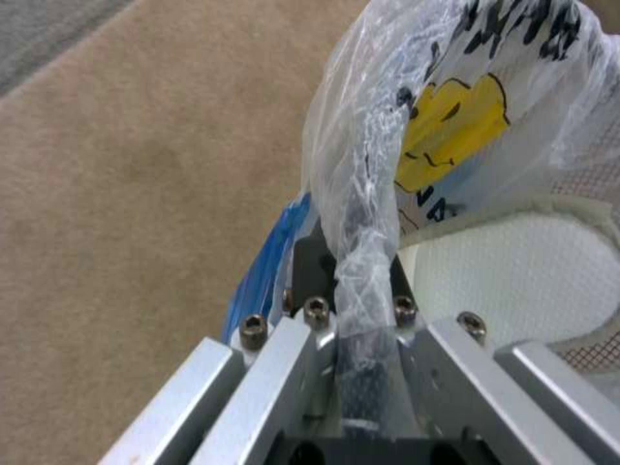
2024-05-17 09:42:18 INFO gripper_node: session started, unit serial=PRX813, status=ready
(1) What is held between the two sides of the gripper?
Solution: Crumpled clear plastic
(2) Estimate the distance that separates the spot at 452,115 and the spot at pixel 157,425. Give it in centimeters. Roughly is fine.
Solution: 16 centimeters
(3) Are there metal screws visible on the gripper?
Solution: Yes, several metal screws are visible on the gripper.
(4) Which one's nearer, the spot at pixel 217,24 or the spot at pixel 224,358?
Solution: the spot at pixel 224,358
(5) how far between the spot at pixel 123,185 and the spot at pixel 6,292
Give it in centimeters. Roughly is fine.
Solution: 14 centimeters
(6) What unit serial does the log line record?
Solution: The log line records the unit serial as PRX813.
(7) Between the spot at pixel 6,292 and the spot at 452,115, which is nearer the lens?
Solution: the spot at 452,115
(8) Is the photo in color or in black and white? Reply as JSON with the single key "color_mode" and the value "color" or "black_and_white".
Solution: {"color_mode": "color"}
